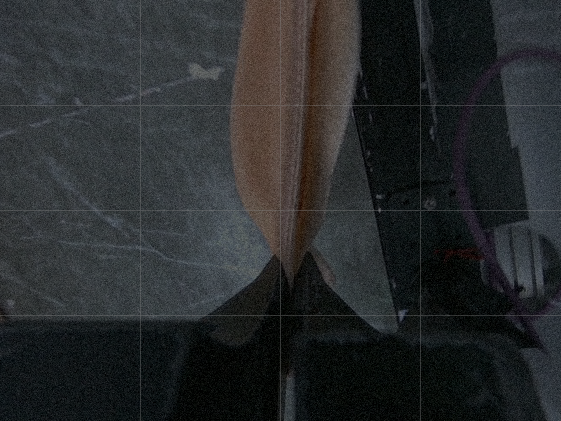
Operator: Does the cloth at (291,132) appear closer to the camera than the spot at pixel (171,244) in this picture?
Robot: Yes
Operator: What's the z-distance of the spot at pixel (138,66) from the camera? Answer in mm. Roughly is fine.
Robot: 358
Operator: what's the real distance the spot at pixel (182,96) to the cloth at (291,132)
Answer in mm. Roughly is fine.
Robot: 254
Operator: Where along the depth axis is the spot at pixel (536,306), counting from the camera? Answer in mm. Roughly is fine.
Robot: 322
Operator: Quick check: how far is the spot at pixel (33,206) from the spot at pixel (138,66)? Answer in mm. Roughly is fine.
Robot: 197
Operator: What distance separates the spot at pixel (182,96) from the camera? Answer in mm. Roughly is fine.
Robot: 356
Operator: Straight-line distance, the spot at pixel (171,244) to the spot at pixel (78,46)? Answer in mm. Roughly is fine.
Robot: 205
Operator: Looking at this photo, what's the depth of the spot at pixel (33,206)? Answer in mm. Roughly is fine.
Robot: 424
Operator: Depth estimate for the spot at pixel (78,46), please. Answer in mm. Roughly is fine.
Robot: 366
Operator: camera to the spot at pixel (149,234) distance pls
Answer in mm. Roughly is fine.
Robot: 402
